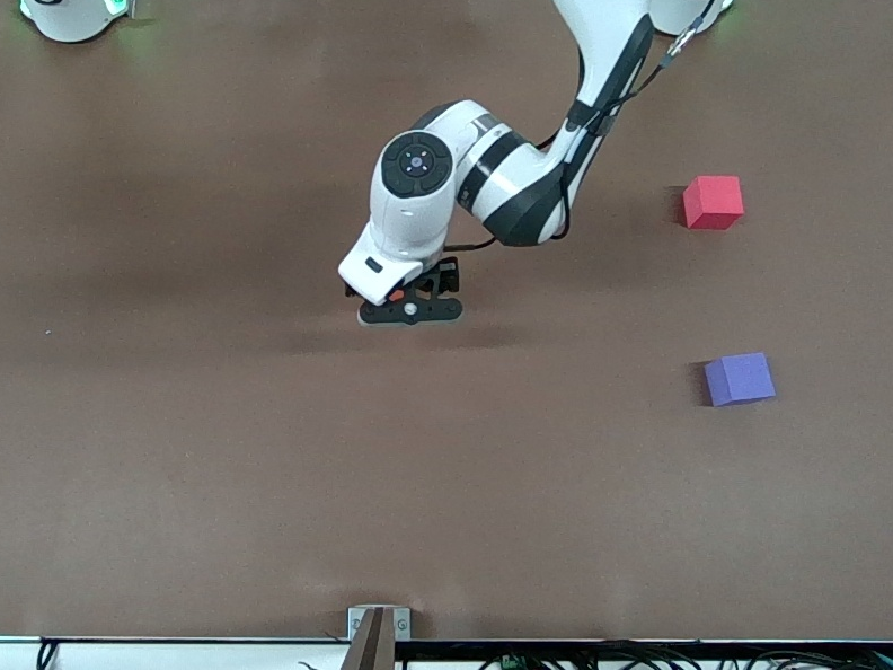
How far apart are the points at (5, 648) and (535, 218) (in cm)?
86.9
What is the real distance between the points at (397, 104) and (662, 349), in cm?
56.7
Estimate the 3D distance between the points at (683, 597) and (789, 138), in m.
0.733
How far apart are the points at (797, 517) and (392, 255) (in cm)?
67.8
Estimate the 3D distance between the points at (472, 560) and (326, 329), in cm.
37.6
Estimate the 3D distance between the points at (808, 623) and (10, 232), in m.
1.257
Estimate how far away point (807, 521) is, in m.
0.999
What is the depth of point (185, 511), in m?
1.017
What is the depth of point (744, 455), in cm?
103.5
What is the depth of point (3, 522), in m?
1.016
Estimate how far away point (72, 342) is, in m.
1.107
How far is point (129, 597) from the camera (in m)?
0.980
